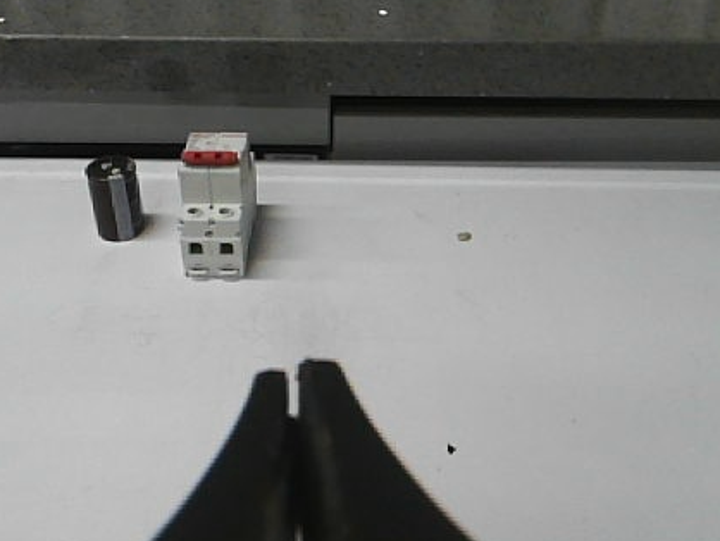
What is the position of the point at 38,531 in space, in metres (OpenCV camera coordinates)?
(-0.133, 0.107, 0.353)

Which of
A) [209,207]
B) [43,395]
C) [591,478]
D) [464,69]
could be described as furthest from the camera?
[464,69]

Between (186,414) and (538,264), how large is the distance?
0.221m

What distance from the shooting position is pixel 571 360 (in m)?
0.440

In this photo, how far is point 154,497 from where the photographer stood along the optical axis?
36.8 centimetres

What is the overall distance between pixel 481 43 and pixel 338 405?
0.456 metres

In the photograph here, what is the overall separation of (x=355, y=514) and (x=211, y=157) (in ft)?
1.293

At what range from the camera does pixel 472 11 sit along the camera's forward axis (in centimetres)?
56.1

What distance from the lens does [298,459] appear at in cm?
9.0

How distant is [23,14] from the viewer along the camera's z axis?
1.823 feet

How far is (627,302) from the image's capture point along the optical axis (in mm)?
477

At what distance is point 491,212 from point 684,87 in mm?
140

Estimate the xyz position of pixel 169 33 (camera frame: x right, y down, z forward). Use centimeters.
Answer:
(-12.2, -15.2, 53.0)

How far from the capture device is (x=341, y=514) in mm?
80

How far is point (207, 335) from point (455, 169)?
224 millimetres

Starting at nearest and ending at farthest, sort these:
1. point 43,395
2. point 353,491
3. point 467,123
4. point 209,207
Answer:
point 353,491 < point 43,395 < point 209,207 < point 467,123

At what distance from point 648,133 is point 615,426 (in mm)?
255

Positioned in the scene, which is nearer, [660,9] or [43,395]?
[43,395]

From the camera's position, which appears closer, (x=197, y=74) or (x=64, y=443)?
(x=64, y=443)

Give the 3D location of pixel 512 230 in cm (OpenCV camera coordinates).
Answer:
(9.3, -2.5, 52.9)

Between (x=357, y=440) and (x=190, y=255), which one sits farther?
(x=190, y=255)

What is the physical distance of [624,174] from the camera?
579mm

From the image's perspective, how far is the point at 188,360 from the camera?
1.418ft
